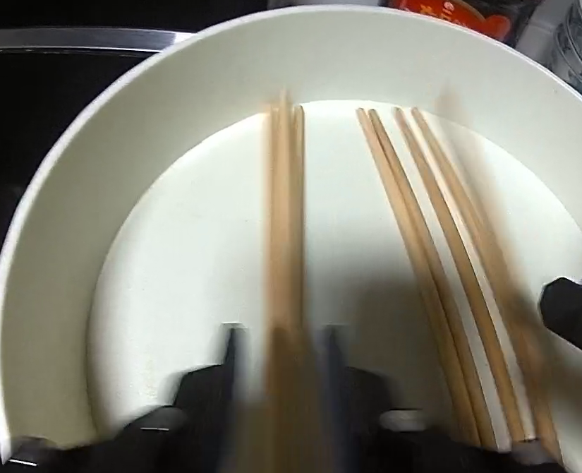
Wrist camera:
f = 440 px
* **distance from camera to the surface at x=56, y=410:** 12.4cm.
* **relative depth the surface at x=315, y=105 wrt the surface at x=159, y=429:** 14.8cm.
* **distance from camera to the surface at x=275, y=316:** 17.2cm.
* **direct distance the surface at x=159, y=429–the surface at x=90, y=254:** 10.8cm.
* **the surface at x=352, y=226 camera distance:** 19.8cm.
